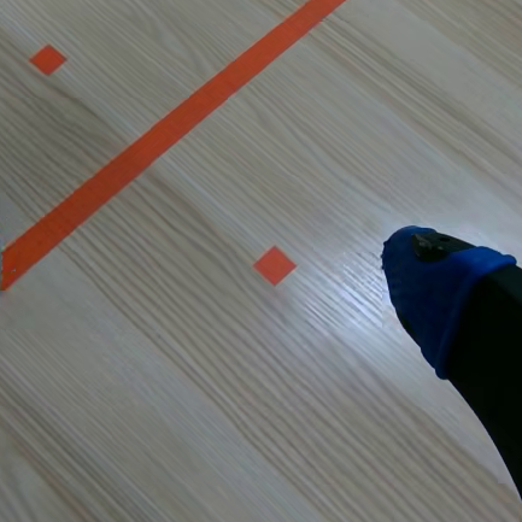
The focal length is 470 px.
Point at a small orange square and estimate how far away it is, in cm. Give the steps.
Pixel: (274, 265)
Edges: (264, 255), (285, 277)
Size in pixels = sqrt((285 - 264)^2 + (277 - 255)^2) = 30 px
Physical size: about 1.9 cm
Depth = focal length * physical size / size in pixels = 470 * 1.9 / 30 = 29.8 cm
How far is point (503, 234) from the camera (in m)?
0.32
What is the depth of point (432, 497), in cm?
26.2
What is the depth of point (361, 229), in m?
0.31
